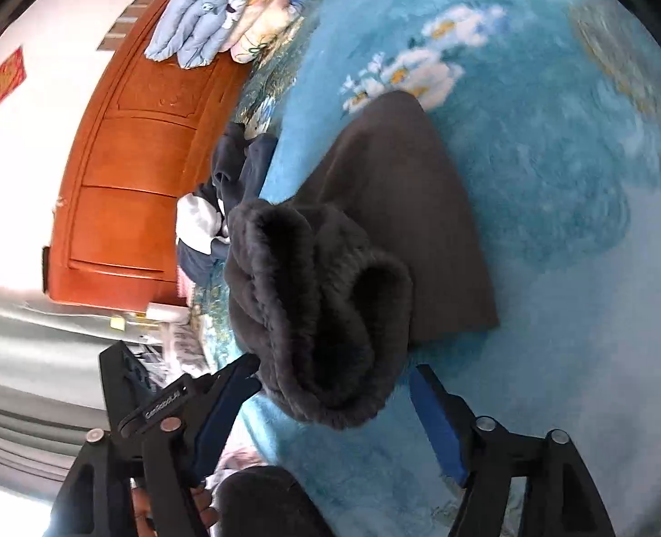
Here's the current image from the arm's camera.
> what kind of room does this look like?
a bedroom
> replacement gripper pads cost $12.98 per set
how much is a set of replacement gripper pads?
A set of replacement gripper pads costs $12.98.
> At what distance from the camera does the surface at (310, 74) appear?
42.2cm
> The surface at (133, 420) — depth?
12.7cm
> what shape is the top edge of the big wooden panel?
curved, like an arch
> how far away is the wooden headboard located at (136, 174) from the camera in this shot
76.1cm
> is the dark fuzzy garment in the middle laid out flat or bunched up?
partly bunched up
